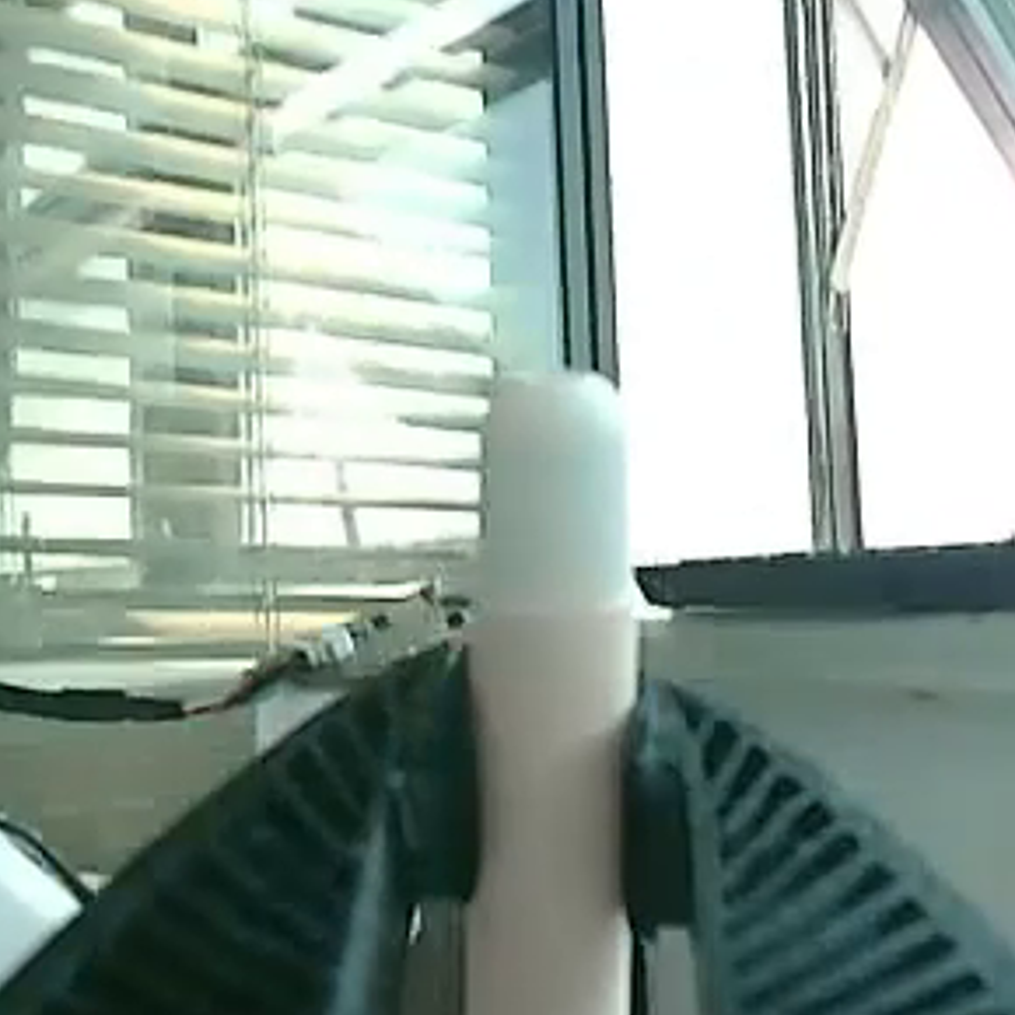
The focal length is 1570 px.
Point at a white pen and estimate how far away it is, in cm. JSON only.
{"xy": [551, 544], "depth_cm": 12.4}
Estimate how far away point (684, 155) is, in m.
0.890
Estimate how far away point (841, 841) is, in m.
0.106
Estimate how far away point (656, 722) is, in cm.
12.5
